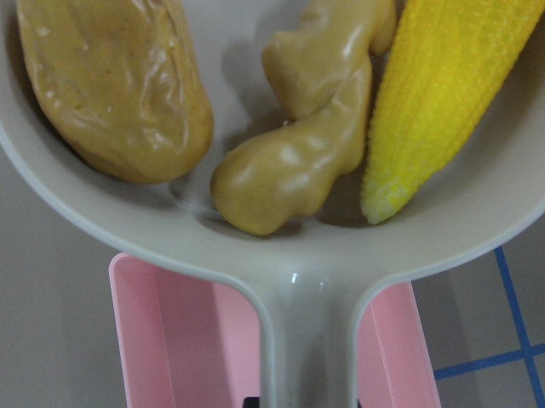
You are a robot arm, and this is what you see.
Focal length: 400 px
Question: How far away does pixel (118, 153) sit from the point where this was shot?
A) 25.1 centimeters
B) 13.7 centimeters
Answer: B

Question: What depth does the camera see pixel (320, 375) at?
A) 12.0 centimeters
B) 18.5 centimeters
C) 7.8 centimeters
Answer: A

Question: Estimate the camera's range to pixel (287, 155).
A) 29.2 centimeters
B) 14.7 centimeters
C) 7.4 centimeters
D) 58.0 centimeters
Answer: B

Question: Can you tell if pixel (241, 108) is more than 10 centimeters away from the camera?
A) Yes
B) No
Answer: A

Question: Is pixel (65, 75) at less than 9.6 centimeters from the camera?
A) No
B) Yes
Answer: A

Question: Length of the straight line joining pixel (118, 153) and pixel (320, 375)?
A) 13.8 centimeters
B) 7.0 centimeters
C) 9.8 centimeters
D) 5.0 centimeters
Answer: C

